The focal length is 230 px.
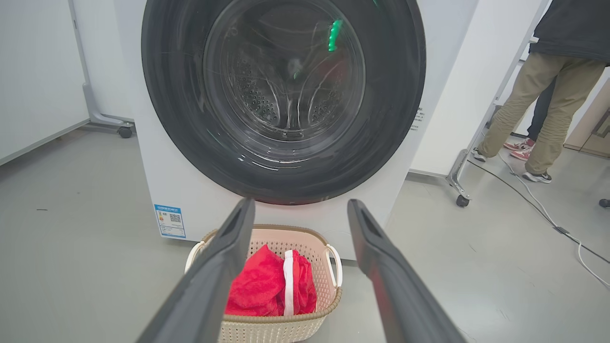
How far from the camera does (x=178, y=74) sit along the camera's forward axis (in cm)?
38.3

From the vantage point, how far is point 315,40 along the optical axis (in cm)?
39.4

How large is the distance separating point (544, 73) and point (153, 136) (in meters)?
1.916

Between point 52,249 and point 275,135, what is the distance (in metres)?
0.519

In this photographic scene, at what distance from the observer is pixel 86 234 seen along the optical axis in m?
0.502

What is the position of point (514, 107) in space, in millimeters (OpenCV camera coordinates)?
(1289, -459, 1387)

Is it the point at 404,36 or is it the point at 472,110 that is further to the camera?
the point at 472,110

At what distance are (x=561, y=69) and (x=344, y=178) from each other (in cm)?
171.1

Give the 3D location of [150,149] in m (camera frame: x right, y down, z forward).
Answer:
(-0.317, -0.067, 0.467)

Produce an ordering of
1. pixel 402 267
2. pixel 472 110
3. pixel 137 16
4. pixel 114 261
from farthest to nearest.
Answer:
pixel 472 110 > pixel 114 261 > pixel 137 16 > pixel 402 267

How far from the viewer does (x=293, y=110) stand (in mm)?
464

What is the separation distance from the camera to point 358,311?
0.549 meters

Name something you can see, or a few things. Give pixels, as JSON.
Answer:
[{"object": "glass", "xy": [286, 76]}]

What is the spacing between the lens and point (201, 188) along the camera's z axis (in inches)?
20.39

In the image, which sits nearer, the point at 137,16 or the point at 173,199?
the point at 137,16

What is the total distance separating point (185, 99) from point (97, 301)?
0.401 metres

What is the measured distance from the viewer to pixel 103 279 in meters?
0.437

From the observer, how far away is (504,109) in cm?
144.6
